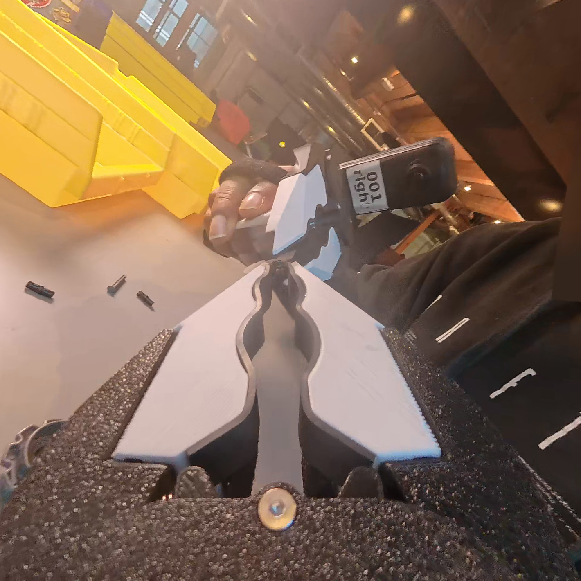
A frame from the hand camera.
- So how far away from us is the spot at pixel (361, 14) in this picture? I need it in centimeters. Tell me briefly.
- Relative to the camera, the spot at pixel (361, 14) sits at a depth of 386.4 centimeters.
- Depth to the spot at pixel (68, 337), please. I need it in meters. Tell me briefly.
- Relative to the camera, the spot at pixel (68, 337) sits at a depth of 0.206 meters.
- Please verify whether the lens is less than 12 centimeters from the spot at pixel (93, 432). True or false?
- True
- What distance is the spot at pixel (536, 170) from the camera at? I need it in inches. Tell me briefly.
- From the lens, the spot at pixel (536, 170) is about 162.9 inches away.
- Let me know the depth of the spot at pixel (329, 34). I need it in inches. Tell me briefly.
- Looking through the camera, the spot at pixel (329, 34) is about 182.1 inches away.
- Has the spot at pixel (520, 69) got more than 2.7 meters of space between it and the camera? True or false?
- True
